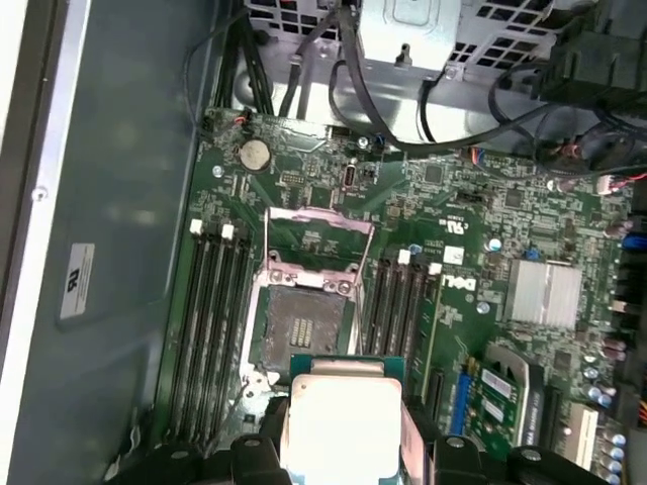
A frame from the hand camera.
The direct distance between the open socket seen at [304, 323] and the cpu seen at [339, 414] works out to 0.12 m.
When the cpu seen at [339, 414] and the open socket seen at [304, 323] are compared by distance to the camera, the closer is the cpu.
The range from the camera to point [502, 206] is 0.28 m.
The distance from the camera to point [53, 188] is 0.12 m.
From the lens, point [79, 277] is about 0.16 m away.
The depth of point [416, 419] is 0.13 m.
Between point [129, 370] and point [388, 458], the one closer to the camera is point [388, 458].
